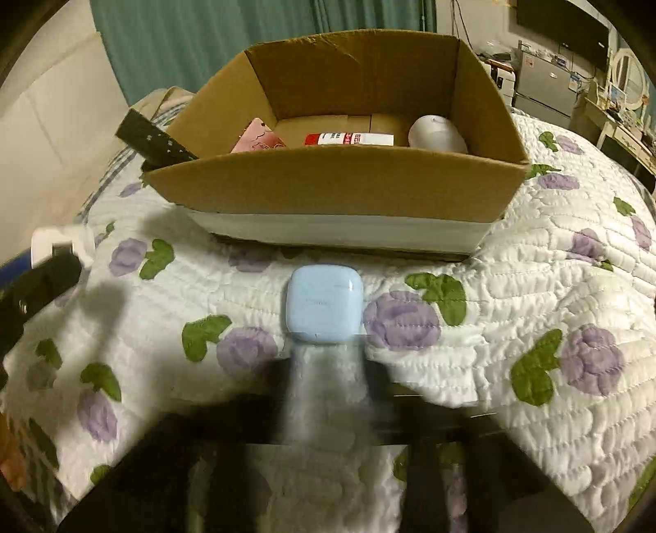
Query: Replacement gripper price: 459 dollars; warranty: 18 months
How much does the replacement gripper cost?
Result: 459 dollars
Query: ok so point (133,374) and point (452,82), which one is further away from the camera in this shot
Result: Point (452,82).
Query: Who's farther from the camera here, the pink card near (258,137) or the cardboard box near (340,185)?
Result: The pink card.
Query: I want to know how far point (186,265) is from the camera. I need it in millimetres. No need to be exact.
Result: 188 mm.
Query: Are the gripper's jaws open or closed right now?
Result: Open
Query: closest to cam between the light blue earbud case near (324,304) and point (394,87)?
Result: The light blue earbud case near (324,304).
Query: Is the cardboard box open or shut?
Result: Open
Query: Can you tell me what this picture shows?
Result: A gripper faces a small light blue case on a white quilt with purple flowers, with an open cardboard box holding a few items just behind it.
